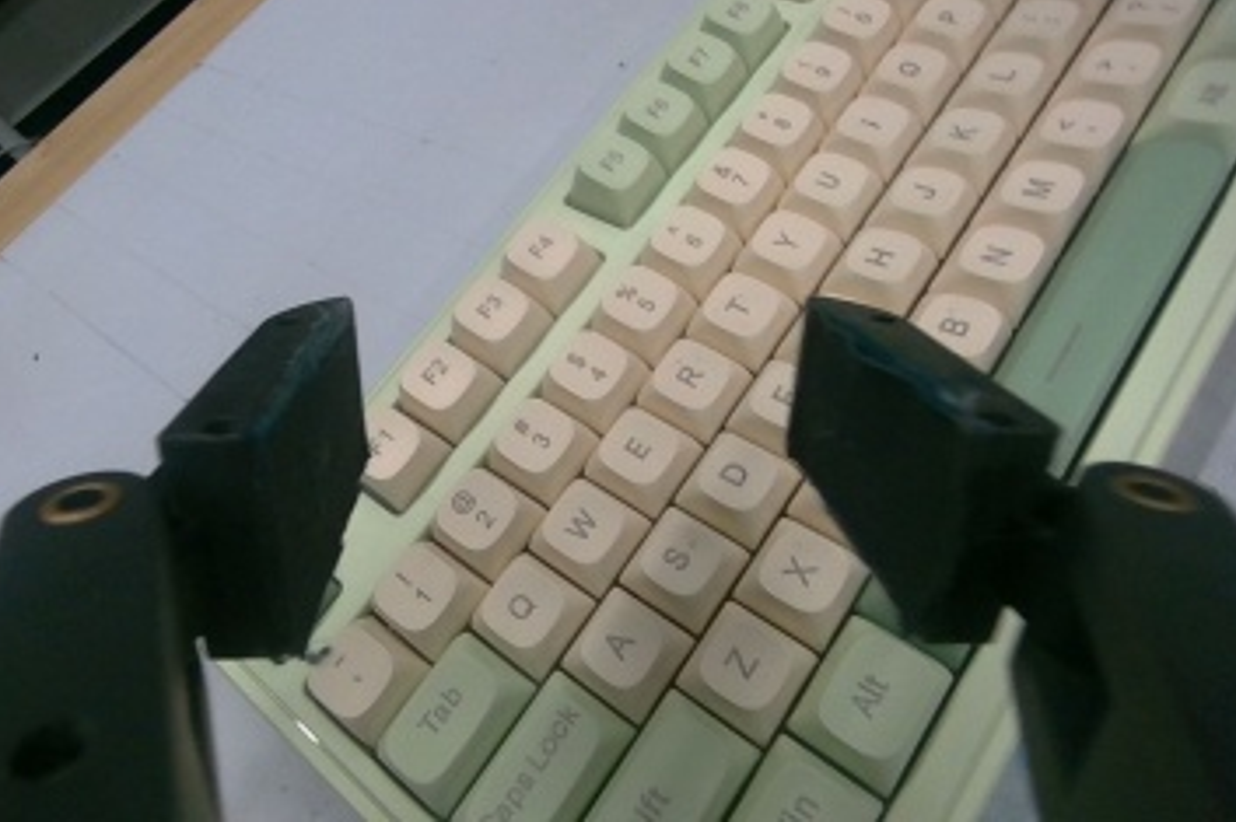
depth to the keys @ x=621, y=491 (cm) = 15
